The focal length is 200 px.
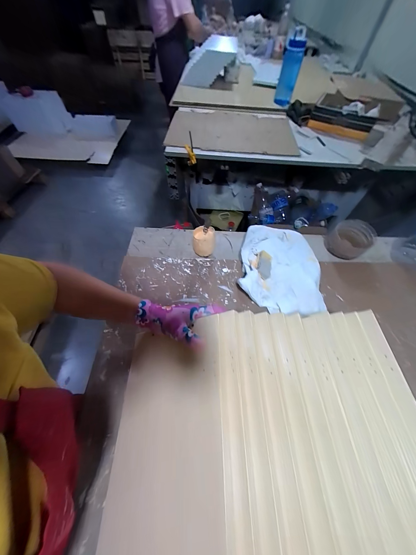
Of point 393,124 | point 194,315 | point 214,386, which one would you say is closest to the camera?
point 214,386

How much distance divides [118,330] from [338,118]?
56.54 inches

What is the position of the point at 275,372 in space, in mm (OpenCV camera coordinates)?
(94, 133, 273)

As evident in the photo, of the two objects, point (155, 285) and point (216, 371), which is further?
point (155, 285)

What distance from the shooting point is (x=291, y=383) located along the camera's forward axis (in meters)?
0.266

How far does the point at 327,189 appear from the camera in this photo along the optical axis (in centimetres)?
138.5

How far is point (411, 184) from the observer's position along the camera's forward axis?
108.9cm

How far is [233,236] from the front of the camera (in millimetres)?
596

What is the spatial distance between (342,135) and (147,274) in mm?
1293

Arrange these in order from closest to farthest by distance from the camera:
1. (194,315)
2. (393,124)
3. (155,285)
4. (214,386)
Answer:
(214,386)
(194,315)
(155,285)
(393,124)

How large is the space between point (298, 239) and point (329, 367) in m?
0.377

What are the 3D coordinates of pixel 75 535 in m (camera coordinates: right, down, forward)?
(-0.184, 0.358, 0.271)

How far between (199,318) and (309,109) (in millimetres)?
1332

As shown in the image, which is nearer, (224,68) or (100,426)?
(100,426)

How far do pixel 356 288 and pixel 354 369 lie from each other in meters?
0.303

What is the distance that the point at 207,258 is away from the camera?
53.4 centimetres

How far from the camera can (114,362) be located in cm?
38.4

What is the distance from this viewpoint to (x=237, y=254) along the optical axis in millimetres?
557

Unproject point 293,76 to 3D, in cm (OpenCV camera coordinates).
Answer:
(50.3, -117.9, 114.3)

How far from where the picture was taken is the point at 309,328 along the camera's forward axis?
0.304 m

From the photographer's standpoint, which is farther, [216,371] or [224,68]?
[224,68]

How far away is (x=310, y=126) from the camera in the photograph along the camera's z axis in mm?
1100

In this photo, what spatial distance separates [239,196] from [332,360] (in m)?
1.359
